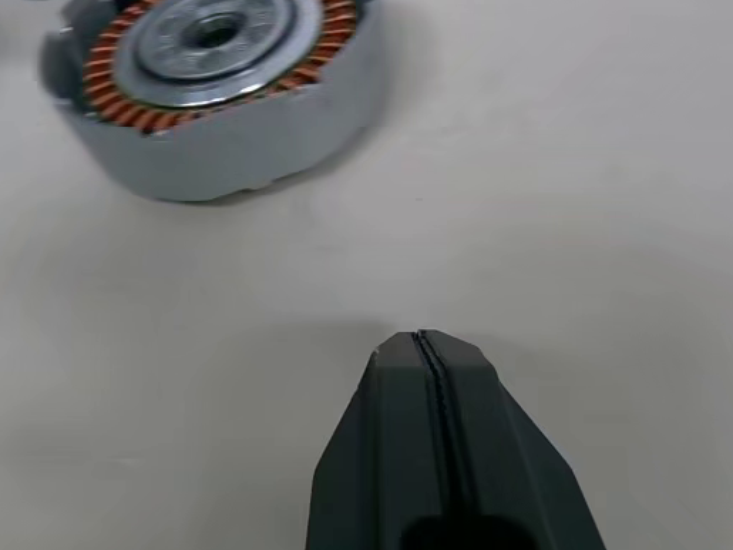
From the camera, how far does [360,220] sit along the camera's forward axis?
0.456ft

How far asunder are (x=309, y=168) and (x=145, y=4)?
0.079 m

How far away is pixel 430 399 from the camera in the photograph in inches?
2.77

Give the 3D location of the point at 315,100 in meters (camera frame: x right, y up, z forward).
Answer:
(-0.013, 0.042, 0.138)

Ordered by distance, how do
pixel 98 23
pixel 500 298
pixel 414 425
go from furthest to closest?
1. pixel 98 23
2. pixel 500 298
3. pixel 414 425

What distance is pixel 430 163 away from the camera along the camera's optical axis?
0.475 feet

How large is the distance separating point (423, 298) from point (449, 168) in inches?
1.50

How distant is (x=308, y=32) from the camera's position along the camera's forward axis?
151 millimetres

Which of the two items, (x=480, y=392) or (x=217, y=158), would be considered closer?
(x=480, y=392)

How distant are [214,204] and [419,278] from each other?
0.061 m

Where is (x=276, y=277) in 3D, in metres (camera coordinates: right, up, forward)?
(-0.021, -0.001, 0.134)

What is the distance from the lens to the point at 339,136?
0.492 feet

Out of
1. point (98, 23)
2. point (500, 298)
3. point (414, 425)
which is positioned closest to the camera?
point (414, 425)

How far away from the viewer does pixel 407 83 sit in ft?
0.527

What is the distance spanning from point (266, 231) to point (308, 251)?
1.3 centimetres

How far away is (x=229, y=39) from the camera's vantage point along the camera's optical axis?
156mm

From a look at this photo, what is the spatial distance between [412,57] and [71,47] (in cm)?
10.0

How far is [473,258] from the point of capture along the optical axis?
0.128m

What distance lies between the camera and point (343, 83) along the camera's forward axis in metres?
0.143

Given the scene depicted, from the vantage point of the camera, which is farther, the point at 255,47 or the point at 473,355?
the point at 255,47

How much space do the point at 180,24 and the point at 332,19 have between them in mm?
45

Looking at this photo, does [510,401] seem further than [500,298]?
No

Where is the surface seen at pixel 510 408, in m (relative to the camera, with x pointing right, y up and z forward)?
(0.018, -0.017, 0.071)
